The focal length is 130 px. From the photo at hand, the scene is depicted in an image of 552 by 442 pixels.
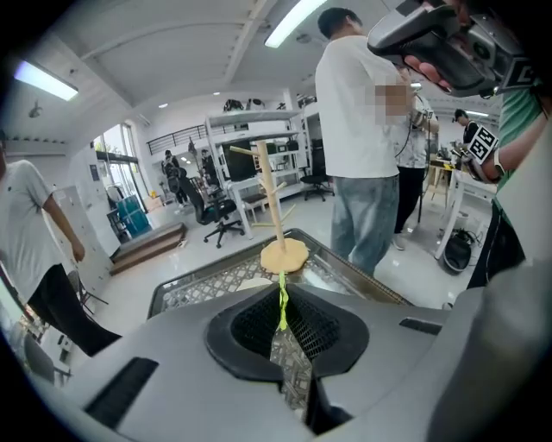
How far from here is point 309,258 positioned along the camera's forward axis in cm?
41.1

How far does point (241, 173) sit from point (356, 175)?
1.347 metres

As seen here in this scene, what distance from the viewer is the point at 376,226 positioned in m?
0.515

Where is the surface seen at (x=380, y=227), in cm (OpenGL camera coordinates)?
(46.8, -3.3, -51.2)

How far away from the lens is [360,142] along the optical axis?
0.409 meters

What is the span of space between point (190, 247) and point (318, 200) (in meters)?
2.442

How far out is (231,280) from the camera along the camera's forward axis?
15.40 inches

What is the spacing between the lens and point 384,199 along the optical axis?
1.486ft

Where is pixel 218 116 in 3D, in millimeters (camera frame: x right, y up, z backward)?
(-943, 1612, -1612)

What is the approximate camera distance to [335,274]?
341 millimetres

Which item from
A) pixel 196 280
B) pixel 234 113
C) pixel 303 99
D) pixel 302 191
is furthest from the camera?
pixel 303 99

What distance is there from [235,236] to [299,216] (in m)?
1.056

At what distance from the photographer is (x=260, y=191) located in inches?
94.52

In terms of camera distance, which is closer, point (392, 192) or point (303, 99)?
point (392, 192)

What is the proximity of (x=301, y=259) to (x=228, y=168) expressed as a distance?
1422 millimetres

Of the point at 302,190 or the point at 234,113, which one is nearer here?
the point at 234,113

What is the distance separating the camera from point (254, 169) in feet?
5.174

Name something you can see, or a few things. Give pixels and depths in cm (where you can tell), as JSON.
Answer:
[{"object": "thin yellow-green stick", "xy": [282, 302]}, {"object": "wooden peg stand", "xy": [284, 255], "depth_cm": 40.8}]
